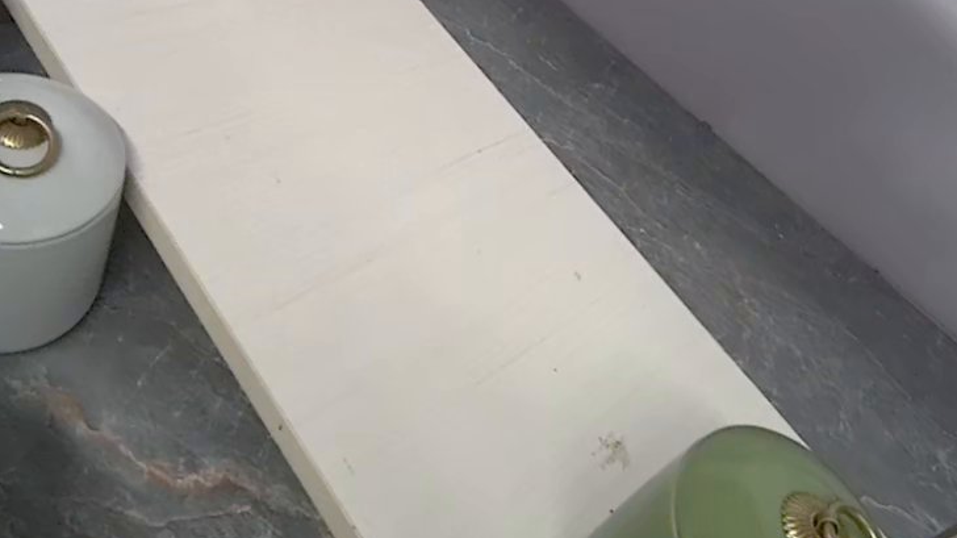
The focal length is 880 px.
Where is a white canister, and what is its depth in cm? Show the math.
Location: (12, 158)
Edge pixels: (11, 74), (11, 351)
Size in the image = 351 − 74 = 277 px
True size ≈ 9.9 cm
Distance from the camera = focal length × true size ÷ size in the image = 880 × 9.9 ÷ 277 = 31.5 cm
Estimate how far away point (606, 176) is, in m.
0.574
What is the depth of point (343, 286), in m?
0.354
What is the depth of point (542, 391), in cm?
35.8
